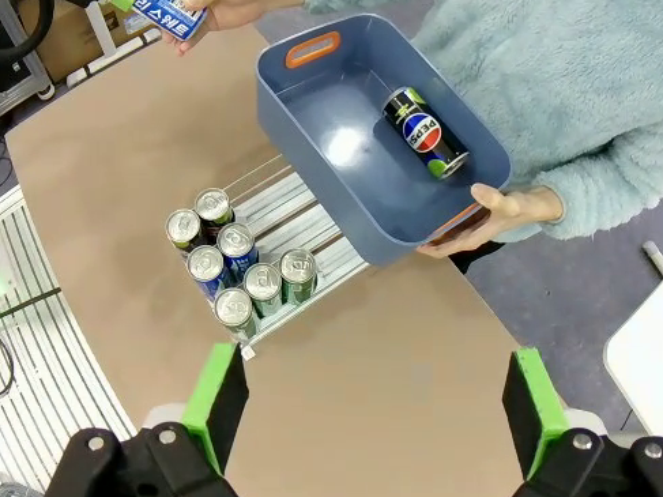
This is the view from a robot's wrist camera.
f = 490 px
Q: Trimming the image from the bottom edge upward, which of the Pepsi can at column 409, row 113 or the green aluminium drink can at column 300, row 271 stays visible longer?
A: The Pepsi can.
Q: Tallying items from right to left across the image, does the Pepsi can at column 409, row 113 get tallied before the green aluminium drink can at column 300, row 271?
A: Yes.
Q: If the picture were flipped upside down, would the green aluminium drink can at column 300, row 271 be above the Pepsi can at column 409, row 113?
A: Yes.
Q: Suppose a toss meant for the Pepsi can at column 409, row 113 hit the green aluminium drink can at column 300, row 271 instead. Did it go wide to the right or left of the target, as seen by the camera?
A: Left.
